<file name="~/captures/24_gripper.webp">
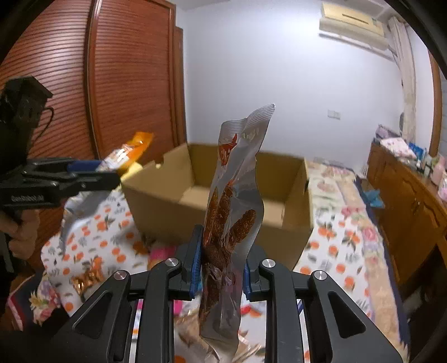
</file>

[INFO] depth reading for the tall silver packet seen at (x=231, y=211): 76 mm
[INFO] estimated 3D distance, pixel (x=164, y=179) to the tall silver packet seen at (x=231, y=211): 329 mm
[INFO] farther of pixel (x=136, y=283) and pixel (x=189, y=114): pixel (x=189, y=114)
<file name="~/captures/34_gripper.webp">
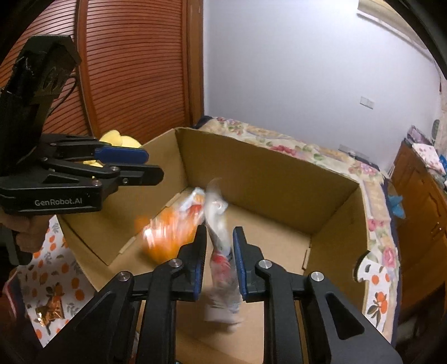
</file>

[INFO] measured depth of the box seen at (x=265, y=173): 241 mm
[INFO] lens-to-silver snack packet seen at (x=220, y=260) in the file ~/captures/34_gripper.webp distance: 115 mm
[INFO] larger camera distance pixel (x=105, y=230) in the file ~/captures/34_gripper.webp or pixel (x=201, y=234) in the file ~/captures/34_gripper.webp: pixel (x=105, y=230) in the file ~/captures/34_gripper.webp
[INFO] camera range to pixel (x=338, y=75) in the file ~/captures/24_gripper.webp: 1269 mm
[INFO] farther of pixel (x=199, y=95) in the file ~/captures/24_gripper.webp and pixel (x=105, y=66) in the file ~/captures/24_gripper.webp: pixel (x=199, y=95) in the file ~/captures/24_gripper.webp
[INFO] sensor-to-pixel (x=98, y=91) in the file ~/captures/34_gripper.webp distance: 550 mm
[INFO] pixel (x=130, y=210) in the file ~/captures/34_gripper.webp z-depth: 237 mm
